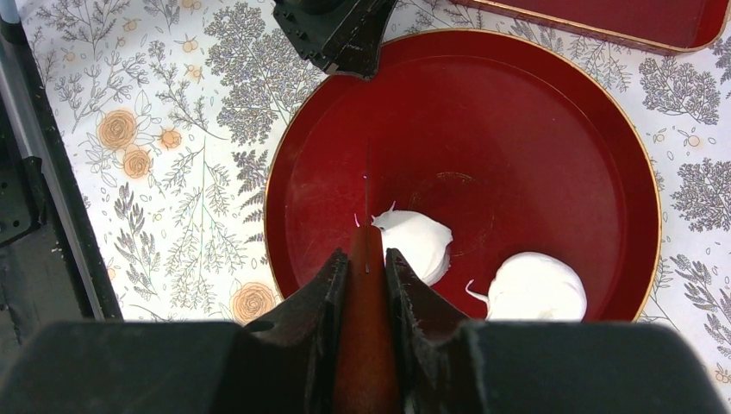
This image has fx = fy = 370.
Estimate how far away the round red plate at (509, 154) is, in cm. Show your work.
Physical span ≈ 29.4 cm
Edge pixels: (277, 153), (656, 193)
Span in the image = √((656 - 277)² + (193 - 153)²) = 381 px
Distance = focal length × physical span / span in the image = 370 × 29.4 / 381 = 28.6 cm
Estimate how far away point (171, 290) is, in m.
0.327
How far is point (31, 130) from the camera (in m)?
0.362
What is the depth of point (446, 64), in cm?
32.6
